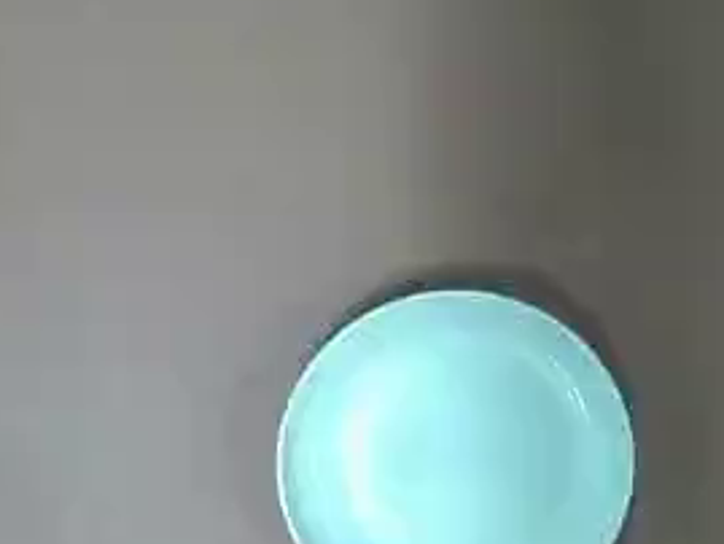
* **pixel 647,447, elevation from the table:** 0.0 centimetres.
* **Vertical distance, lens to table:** 59.2 centimetres.
